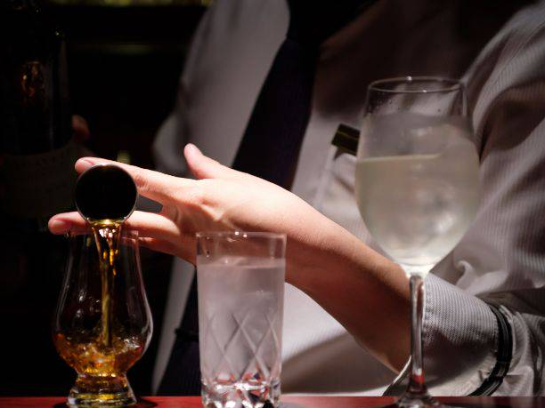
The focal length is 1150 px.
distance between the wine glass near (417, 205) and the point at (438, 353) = 257 millimeters.
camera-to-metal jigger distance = 722 millimeters.
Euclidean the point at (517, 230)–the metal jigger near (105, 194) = 414 millimeters.
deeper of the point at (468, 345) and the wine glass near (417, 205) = The point at (468, 345).
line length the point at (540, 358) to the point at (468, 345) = 67 millimeters.
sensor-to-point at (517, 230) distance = 988 millimeters.
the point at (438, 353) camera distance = 908 millimeters.
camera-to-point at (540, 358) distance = 924 millimeters.
